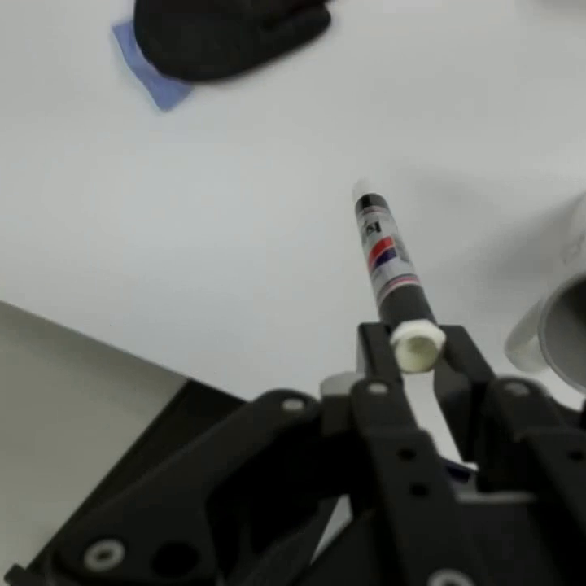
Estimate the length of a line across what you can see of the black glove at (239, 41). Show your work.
Actual span ≈ 12.7 cm
Edges: (137, 41), (311, 41)
Span in the image = 311 - 137 = 174 px
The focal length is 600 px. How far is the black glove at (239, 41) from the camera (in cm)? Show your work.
Depth = focal length * actual span / span in the image = 600 * 12.7 / 174 = 43.8 cm
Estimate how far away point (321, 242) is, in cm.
49.6
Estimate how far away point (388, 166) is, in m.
0.437
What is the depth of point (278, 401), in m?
0.120
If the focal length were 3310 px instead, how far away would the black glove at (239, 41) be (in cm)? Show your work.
Depth = focal length * actual span / span in the image = 3310 * 12.7 / 174 = 241.6 cm
